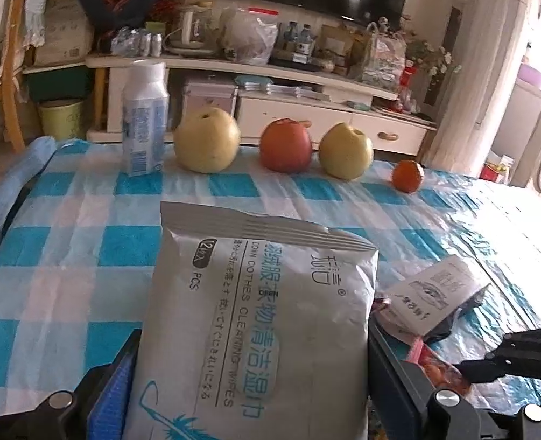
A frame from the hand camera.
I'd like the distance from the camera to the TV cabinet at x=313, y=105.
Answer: 1446 mm.
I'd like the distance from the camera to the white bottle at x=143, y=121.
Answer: 334 mm.
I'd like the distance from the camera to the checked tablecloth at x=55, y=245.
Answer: 247 mm.
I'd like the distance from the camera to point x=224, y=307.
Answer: 103 mm.
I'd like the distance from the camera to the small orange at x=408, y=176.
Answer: 475 mm.
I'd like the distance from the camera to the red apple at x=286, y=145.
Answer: 420 mm.
